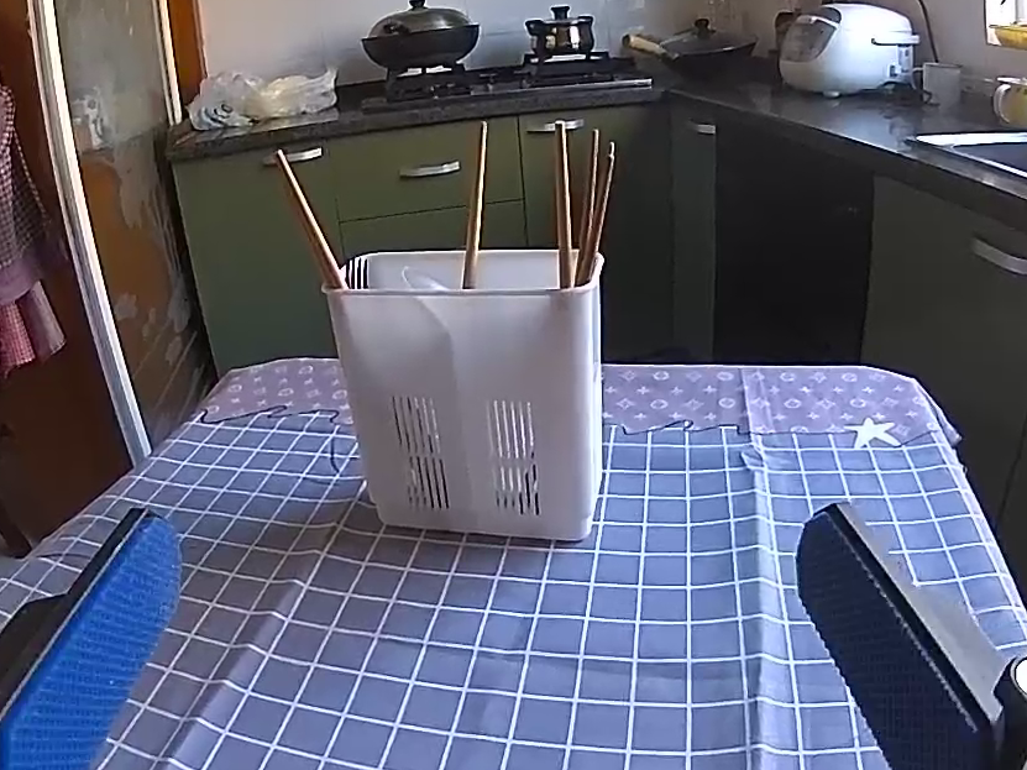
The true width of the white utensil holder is 138 mm.
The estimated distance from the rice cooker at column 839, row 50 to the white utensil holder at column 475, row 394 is 1469 mm.
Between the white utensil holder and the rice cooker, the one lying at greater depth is the rice cooker.
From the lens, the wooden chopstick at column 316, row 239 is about 388 mm away.
